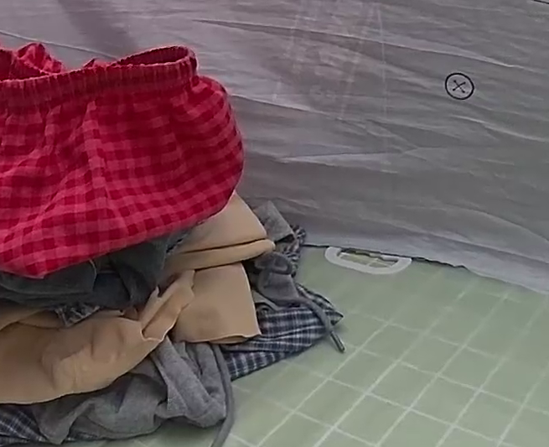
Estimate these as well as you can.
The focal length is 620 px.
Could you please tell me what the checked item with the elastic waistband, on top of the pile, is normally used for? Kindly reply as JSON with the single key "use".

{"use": "worn as clothing"}

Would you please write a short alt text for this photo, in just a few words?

Pile of clothes beside a grey sheet

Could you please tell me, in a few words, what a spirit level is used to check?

Whether a surface is level

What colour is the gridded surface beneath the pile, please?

The gridded surface is pale green.

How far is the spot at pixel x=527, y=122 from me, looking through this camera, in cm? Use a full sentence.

The distance from the camera to the spot at pixel x=527, y=122 is 55.7 centimetres.

